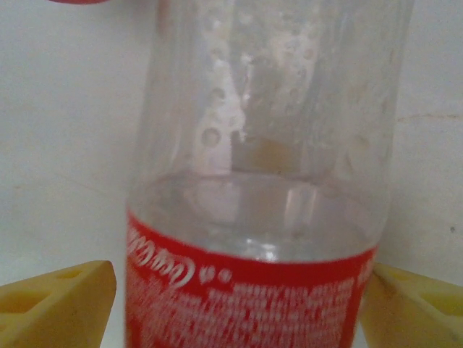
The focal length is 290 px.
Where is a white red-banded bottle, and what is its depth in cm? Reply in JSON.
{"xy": [262, 117], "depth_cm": 9.9}
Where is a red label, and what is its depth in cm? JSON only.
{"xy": [193, 297], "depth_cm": 5.5}
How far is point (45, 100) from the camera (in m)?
0.122
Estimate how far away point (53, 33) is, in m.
0.115
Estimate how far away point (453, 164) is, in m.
0.089
